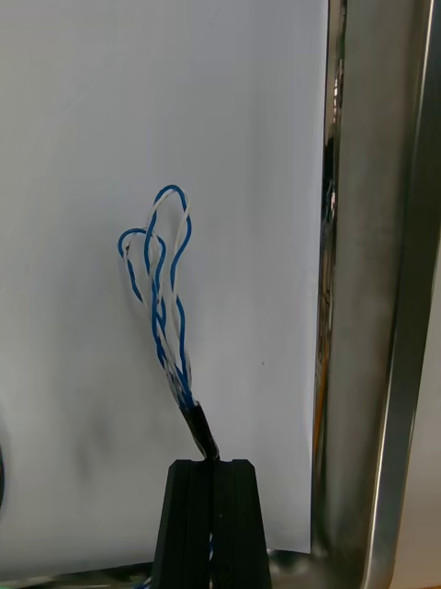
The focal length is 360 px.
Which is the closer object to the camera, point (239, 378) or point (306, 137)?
point (306, 137)

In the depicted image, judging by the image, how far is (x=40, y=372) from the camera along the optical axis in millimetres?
128

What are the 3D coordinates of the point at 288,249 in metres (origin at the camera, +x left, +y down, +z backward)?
(-0.026, -0.015, -0.125)

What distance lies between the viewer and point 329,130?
0.115 meters

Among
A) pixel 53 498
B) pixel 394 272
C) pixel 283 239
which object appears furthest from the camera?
pixel 53 498

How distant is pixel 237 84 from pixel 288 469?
14.8 cm

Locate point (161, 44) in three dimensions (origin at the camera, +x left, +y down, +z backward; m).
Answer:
(0.015, -0.071, -0.102)

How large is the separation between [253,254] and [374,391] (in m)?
0.060

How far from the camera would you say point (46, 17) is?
9.8 centimetres

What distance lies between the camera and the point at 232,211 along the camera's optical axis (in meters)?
0.119

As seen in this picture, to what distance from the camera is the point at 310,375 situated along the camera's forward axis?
0.465 ft

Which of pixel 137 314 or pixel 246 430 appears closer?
pixel 137 314

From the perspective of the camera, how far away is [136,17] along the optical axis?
100 mm

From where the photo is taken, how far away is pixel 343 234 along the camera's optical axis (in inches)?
4.80

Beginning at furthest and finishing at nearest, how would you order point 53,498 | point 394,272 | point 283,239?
point 53,498 → point 283,239 → point 394,272

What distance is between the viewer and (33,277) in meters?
0.118

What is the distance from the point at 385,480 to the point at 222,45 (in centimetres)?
14.8

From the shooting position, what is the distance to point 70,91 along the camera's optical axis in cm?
10.3

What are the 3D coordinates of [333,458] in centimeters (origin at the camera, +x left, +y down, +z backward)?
(-4.8, 6.6, -14.4)

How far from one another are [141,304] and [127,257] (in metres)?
0.017

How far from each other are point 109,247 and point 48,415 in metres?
0.068

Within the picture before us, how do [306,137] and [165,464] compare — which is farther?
[165,464]

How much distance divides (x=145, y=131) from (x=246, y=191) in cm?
3.6
